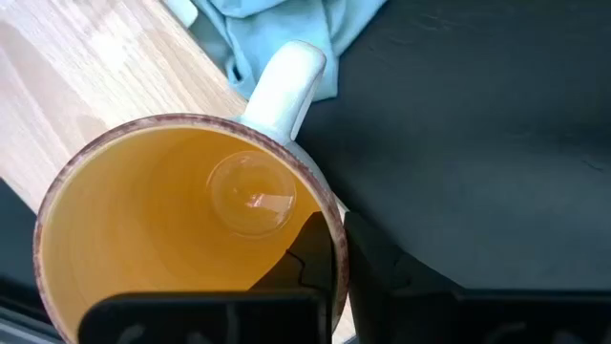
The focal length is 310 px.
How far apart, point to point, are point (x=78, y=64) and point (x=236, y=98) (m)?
roughly 0.129m
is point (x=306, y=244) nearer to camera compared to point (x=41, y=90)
yes
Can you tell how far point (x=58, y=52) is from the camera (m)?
roughly 0.235m
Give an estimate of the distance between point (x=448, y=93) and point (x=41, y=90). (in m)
roughly 0.317m
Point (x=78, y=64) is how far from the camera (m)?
roughly 0.234m
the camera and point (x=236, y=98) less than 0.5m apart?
yes
